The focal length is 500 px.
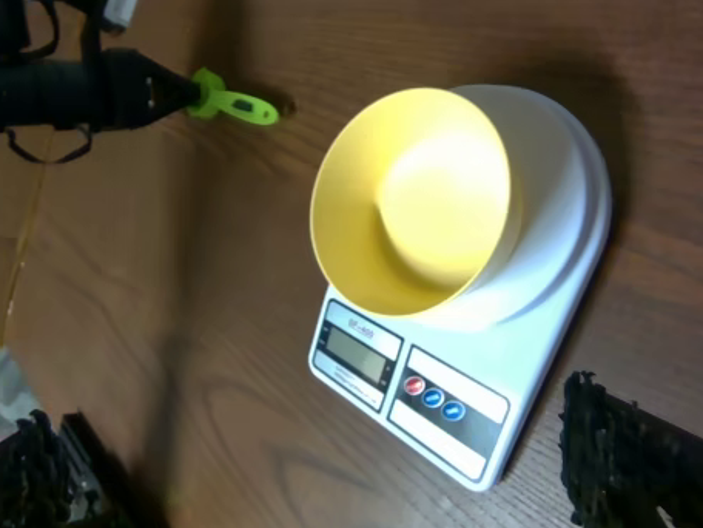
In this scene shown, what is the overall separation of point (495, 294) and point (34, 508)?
231 millimetres

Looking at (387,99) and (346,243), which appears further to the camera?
(346,243)

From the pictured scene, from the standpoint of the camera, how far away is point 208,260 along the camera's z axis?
1.612ft

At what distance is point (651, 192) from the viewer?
0.271 m

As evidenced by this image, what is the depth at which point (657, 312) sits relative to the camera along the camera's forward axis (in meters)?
0.263

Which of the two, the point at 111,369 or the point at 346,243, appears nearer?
the point at 346,243

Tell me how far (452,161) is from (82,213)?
60.6 cm

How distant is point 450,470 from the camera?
0.301 metres

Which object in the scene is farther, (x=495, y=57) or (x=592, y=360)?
(x=495, y=57)

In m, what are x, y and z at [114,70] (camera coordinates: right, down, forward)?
(-0.201, -0.165, 0.404)

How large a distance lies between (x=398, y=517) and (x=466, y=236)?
7.56 inches

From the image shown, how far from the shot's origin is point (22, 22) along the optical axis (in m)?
0.377

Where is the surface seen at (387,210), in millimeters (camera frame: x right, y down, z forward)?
(22, -33, 317)

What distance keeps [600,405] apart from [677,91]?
24.3 centimetres

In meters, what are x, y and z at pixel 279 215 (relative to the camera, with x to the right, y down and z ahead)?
(-0.064, -0.043, 0.436)

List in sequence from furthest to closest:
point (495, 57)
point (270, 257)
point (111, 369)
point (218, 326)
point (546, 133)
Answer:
1. point (111, 369)
2. point (218, 326)
3. point (270, 257)
4. point (495, 57)
5. point (546, 133)

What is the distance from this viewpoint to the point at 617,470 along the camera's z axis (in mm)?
79

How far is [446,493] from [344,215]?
183 millimetres

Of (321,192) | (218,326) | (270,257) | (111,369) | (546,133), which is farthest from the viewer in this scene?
(111,369)

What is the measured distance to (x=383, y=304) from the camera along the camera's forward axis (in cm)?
27.5

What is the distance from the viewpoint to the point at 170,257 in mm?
536

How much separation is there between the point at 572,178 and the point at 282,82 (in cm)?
28.8

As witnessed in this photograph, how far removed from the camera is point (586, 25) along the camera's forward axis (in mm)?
299
